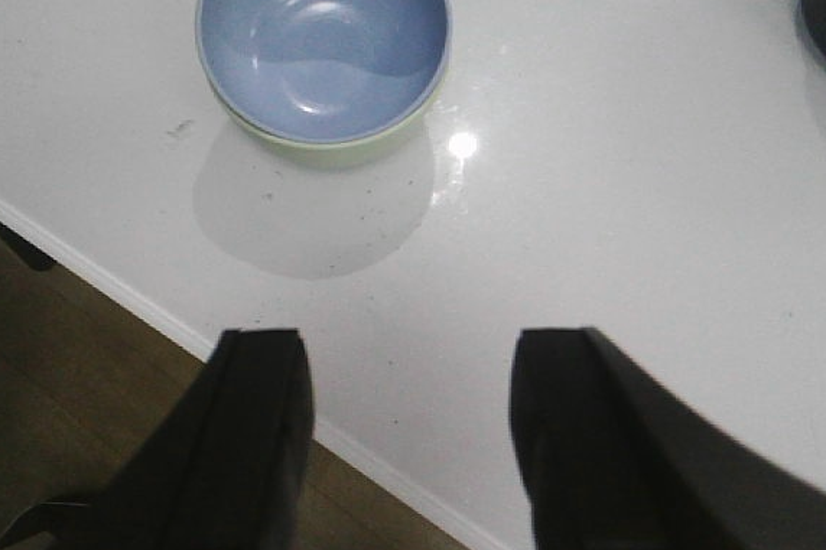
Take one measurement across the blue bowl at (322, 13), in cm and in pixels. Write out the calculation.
Real size ≈ 13.3 cm
Edge pixels: (197, 27), (448, 27)
Apparent size = 448 - 197 = 251 px
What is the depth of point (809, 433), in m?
0.353
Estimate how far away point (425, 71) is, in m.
0.399
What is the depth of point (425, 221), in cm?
40.6
